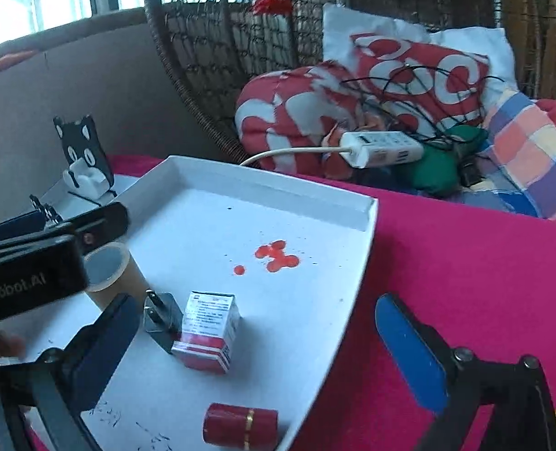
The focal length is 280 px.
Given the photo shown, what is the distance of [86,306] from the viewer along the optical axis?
0.213 metres

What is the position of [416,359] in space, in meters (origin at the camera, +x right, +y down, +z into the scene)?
(0.047, 0.045, 0.079)

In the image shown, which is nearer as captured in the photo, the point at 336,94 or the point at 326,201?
the point at 326,201

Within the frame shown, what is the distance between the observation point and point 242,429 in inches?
4.92

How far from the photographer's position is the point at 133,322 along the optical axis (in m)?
0.097

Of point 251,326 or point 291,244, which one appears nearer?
point 251,326

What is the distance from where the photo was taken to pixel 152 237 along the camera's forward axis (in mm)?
281

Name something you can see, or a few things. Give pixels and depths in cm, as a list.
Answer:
- black charger plug [162, 321]: 16.2 cm
- red cylinder [241, 427]: 12.6 cm
- red-and-white medicine box [210, 333]: 16.6 cm

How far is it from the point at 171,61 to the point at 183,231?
252 mm

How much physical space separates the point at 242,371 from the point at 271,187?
0.604ft

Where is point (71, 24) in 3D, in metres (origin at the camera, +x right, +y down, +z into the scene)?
(-0.376, -0.372, 0.313)

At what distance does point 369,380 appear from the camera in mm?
168

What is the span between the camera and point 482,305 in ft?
0.639

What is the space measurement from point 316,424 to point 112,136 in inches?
22.34

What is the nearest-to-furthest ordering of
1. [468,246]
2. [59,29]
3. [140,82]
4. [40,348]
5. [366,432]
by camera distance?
1. [366,432]
2. [40,348]
3. [468,246]
4. [59,29]
5. [140,82]

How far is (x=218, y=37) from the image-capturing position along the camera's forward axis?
1.486 ft

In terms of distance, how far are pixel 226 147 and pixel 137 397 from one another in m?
0.325

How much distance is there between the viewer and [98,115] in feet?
1.391
